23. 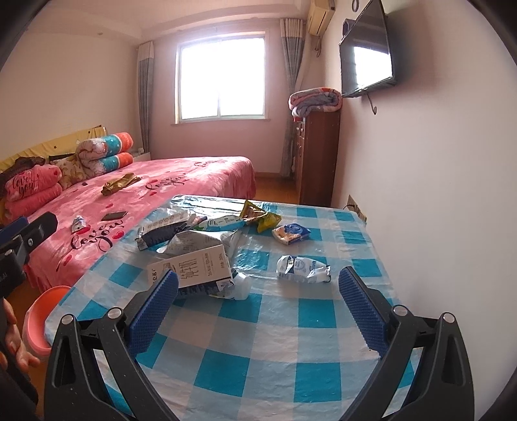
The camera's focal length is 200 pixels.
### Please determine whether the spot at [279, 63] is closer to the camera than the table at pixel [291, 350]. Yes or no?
no

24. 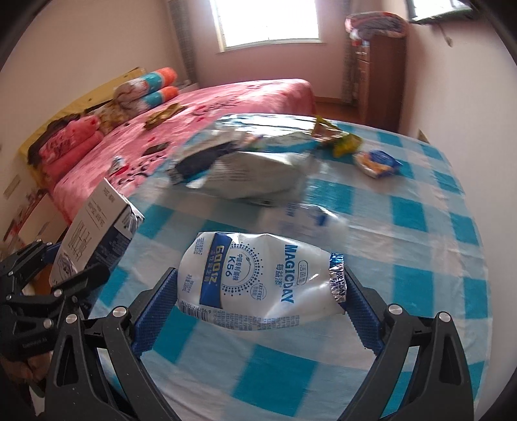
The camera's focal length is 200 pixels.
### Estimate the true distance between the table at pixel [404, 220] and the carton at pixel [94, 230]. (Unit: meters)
0.331 m

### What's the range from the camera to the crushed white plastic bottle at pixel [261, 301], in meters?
0.091 m

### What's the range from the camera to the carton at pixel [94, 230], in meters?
0.119 m

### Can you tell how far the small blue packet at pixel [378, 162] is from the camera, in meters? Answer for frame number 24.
0.268 m

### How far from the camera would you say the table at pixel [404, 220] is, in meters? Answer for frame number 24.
0.207 m

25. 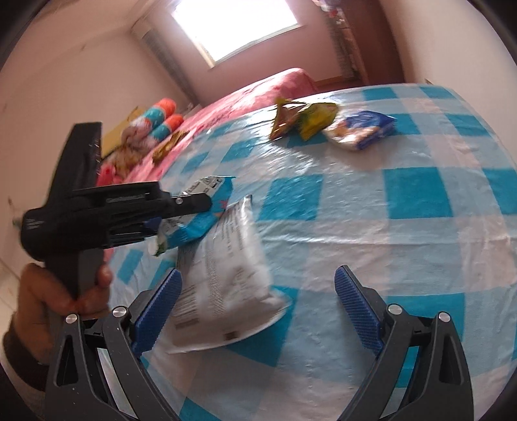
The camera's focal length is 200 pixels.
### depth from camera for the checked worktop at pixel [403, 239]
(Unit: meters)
0.108 m

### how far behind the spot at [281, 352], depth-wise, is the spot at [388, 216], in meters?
0.022 m

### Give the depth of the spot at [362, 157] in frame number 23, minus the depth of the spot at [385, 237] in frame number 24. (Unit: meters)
0.862 m

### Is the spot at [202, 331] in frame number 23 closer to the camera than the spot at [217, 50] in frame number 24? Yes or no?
yes

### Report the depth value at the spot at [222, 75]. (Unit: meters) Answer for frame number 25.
2.357 m

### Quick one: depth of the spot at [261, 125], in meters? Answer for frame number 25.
0.335 m

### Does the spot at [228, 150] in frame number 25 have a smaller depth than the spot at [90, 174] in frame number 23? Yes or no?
yes

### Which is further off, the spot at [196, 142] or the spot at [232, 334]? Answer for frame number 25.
the spot at [196, 142]

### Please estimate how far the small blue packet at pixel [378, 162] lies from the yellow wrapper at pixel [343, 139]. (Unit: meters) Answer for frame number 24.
0.070 m

